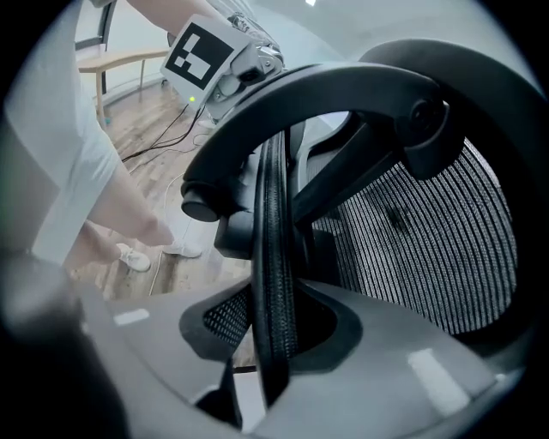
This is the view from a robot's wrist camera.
**Question:** Which one is closer to the lens, point (199, 126) or point (194, 249), in this image?
**Answer:** point (194, 249)

**Question:** how far away is point (171, 250) from the camera in this shot
Answer in millimetres.
**Answer:** 738 millimetres

**Question:** Could you estimate how far point (193, 234) is from the camera? Answer in millimetres.
**Answer:** 872 millimetres

**Question:** Tell me the distance from the camera to point (198, 238). Answer in millimetres.
**Answer:** 883 millimetres

